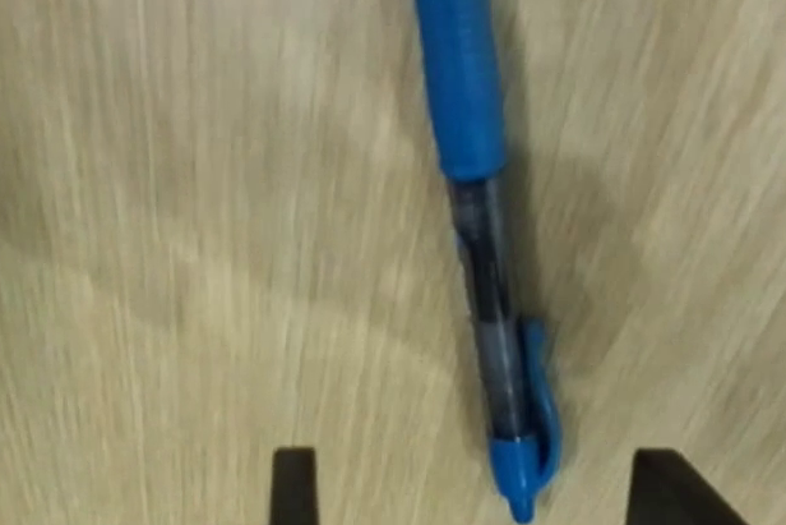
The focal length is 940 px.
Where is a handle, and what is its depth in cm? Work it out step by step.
Location: (448, 4)
Edges: (424, 61), (495, 51)
Size in pixels = sqrt((495 - 424)^2 + (61 - 51)^2) = 72 px
Physical size ≈ 1.1 cm
Distance from the camera = focal length * physical size / size in pixels = 940 * 1.1 / 72 = 14.4 cm
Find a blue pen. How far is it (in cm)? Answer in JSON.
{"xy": [516, 436], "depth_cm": 19.3}
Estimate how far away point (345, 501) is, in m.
0.242
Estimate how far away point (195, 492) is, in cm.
26.3
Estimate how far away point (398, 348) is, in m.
0.201
